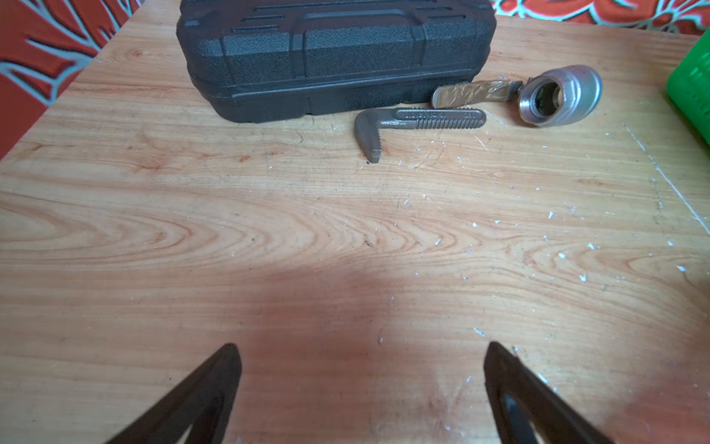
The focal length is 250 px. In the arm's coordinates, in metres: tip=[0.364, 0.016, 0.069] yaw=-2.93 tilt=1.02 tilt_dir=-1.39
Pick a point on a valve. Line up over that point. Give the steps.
Valve: pixel (557, 97)
Where the gripper would land: (354, 362)
Gap right in the picture ≈ 0.167 m
Gap up in the picture ≈ 0.180 m
Picture right, in the arm's axes = (cos(yaw), sin(yaw)) = (cos(-2.93), sin(-2.93)) = (-0.978, -0.210)
Picture up, in the arm's axes = (-sin(yaw), cos(yaw)) = (0.210, -0.978)
Move = gap right × picture right + gap up × picture up = 0.167 × (-0.978, -0.210) + 0.180 × (0.210, -0.978) = (-0.126, -0.211) m
New position = tip + move = (0.364, 0.016) + (-0.126, -0.211) = (0.238, -0.195) m
Length of the move = √((-0.126)² + (-0.211)²) = 0.246 m
Lined up already (within 0.02 m)? 0.246 ≥ 0.02, so no
